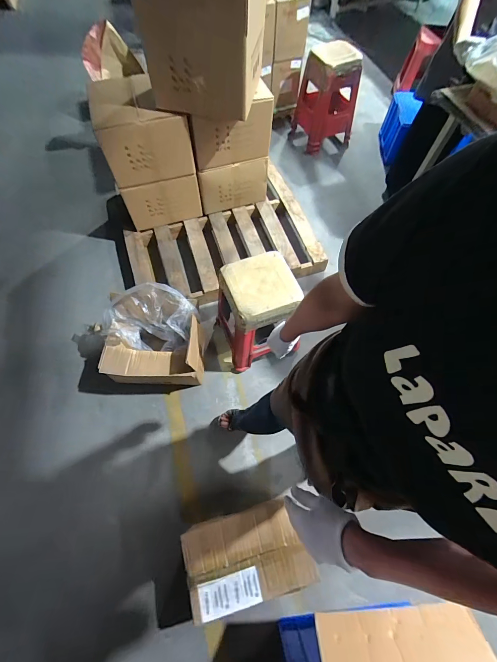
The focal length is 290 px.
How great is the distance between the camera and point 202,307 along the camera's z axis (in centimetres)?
174.7

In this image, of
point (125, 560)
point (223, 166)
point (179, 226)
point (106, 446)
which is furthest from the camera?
point (179, 226)

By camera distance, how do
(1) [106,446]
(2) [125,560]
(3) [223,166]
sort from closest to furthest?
(2) [125,560] < (1) [106,446] < (3) [223,166]

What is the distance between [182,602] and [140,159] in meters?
2.084

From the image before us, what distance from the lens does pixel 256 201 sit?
2.020 meters

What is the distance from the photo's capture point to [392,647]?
0.739 m

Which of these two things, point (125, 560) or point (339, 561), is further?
point (125, 560)

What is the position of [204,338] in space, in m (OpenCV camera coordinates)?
(-0.236, 0.039, 1.547)

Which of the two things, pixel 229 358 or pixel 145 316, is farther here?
pixel 229 358

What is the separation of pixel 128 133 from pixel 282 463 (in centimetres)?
177.8

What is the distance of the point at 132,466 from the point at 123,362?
508 millimetres

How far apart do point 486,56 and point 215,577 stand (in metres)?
2.373

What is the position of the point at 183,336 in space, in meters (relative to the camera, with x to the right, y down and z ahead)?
(-0.301, 0.025, 1.330)

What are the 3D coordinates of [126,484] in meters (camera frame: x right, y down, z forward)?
(-0.574, 0.721, 1.345)

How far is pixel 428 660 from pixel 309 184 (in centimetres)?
264.6

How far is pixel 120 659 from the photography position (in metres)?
1.042

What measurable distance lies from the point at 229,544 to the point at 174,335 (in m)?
0.870

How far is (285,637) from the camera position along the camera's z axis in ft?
3.334

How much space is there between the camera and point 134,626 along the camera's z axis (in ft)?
3.607

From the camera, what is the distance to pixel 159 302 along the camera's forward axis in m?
1.354

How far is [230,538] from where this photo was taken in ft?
3.370

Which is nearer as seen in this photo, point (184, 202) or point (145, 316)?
point (145, 316)

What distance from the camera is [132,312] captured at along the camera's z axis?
4.635ft
